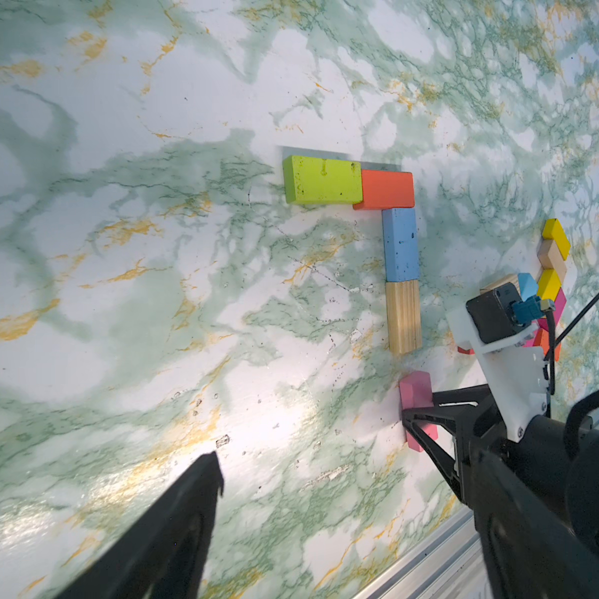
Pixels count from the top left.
- end effector line-up move for the orange block near (389, 186): Right by 42 millimetres, up by 27 millimetres.
- wrist-cam gripper alignment to the blue block near (399, 219): Right by 52 millimetres, up by 1 millimetre.
- the pink block near (415, 384) left/right of gripper: Right.
- the pink block near (415, 384) axial distance ahead of gripper: 168 millimetres.
- tool tip to the wood block near (405, 336) along axis: 182 millimetres.
- the blue block near (399, 219) depth (from camera): 292 millimetres.
- forward reach from the gripper tips to the orange block near (389, 186): 225 millimetres.
